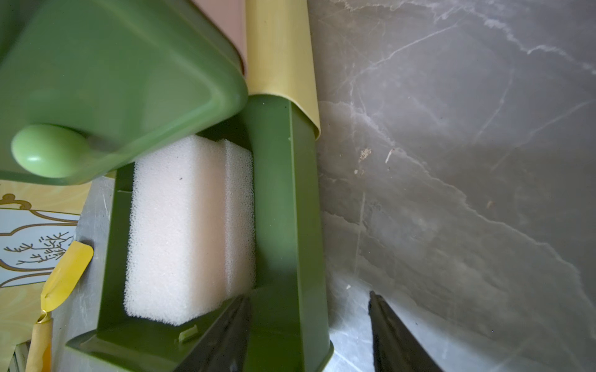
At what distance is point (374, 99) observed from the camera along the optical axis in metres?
0.152

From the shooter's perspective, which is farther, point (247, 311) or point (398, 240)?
point (398, 240)

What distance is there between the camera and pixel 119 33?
6.0 cm

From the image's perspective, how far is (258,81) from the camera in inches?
4.04

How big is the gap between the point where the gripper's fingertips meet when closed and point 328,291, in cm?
5.3

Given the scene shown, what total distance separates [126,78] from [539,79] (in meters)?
0.195

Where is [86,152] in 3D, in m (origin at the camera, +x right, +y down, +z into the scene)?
(-0.111, -0.016, 0.107)

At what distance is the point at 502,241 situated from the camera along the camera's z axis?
108 mm

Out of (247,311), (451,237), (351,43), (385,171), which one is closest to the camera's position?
(247,311)

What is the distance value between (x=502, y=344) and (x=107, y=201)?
18.01 inches

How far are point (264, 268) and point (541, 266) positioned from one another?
0.519 ft

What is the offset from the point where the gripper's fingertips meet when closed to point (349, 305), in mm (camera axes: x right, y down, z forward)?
(29, 21, 41)

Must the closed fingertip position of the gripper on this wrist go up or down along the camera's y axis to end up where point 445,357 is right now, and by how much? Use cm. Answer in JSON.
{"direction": "down", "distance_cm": 3.3}

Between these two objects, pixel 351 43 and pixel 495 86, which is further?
pixel 351 43

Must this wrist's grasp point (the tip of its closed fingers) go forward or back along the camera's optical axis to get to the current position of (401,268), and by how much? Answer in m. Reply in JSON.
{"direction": "forward", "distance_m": 0.031}

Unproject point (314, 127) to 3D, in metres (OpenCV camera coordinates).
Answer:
(0.007, -0.038, 0.141)

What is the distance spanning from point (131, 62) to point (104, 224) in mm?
353

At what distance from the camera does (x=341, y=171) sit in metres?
0.154

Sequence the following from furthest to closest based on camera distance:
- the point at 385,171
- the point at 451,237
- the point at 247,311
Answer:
the point at 385,171 > the point at 451,237 > the point at 247,311

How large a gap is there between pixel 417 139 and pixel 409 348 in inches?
4.35

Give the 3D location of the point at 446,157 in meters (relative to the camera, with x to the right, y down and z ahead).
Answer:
(0.085, -0.017, 0.126)

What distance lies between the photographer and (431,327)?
115 mm

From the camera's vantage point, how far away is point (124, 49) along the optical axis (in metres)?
0.065

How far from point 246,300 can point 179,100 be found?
0.083m

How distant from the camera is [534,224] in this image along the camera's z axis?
0.104m

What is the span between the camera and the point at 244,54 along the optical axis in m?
0.085

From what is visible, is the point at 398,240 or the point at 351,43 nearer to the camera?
the point at 398,240
